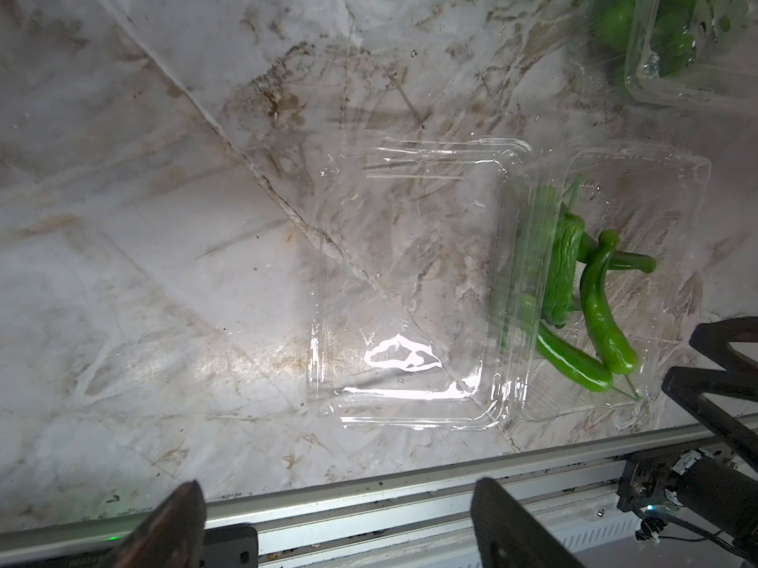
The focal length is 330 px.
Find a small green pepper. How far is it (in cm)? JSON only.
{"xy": [612, 347], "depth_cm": 22.5}
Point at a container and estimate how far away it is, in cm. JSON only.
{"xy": [437, 224], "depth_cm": 23.5}
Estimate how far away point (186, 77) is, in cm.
17.2
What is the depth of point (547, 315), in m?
0.25
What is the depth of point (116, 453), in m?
0.21
